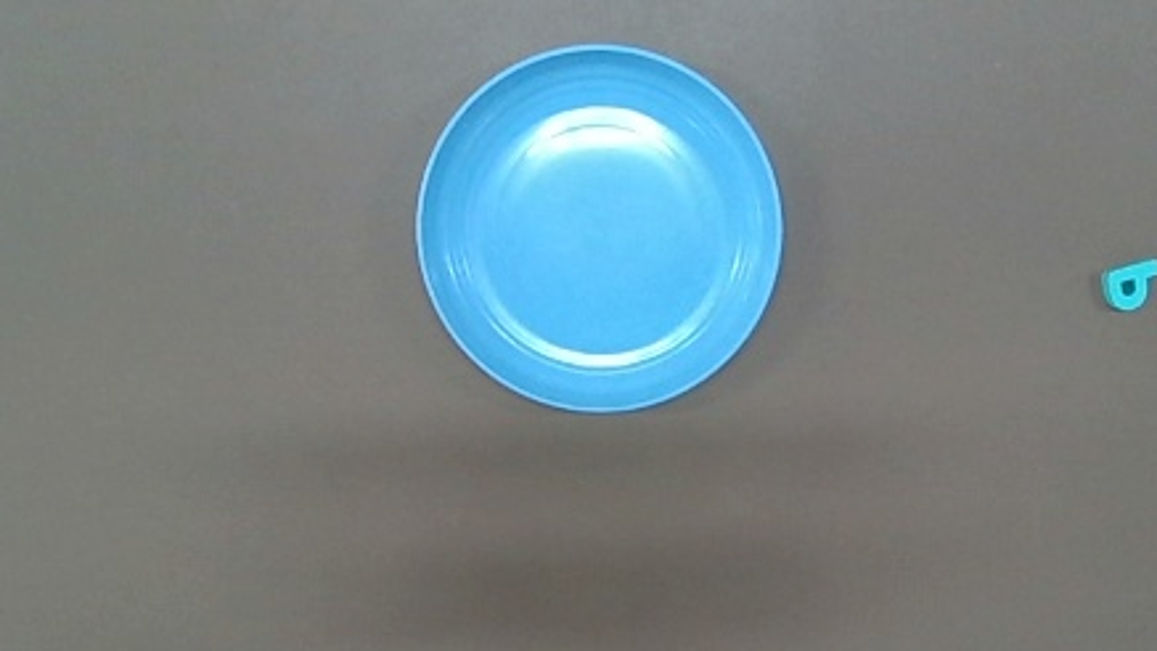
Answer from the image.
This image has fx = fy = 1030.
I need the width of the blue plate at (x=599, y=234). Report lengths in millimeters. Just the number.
197
